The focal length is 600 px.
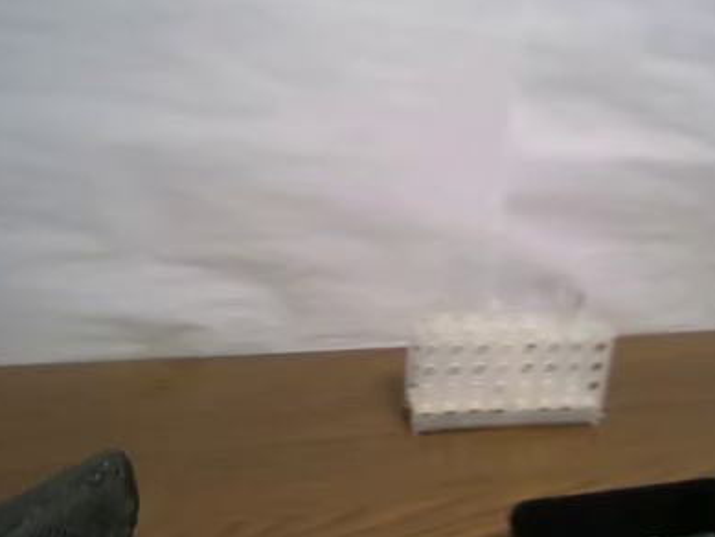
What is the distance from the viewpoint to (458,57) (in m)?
0.597

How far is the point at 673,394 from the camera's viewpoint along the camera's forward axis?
0.592 metres

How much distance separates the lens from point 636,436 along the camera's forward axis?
20.30 inches

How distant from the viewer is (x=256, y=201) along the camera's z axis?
613mm

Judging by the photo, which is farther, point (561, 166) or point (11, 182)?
point (561, 166)

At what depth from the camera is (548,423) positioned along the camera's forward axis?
53.6 cm

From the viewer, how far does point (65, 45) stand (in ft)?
1.790

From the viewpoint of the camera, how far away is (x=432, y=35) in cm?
58.7

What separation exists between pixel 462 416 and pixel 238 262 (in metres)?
0.277

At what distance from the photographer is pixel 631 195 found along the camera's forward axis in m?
0.678

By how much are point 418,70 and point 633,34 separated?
0.804ft

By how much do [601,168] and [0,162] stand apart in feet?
1.994

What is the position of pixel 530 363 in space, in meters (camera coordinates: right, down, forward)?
(0.154, 0.084, 0.516)

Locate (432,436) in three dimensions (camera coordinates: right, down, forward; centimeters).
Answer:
(6.7, 14.7, 51.6)

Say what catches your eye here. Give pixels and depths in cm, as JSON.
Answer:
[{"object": "rack", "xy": [508, 372], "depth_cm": 51.6}]

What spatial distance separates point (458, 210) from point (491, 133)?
9.0cm

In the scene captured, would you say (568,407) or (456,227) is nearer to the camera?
(568,407)

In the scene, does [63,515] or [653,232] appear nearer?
[63,515]
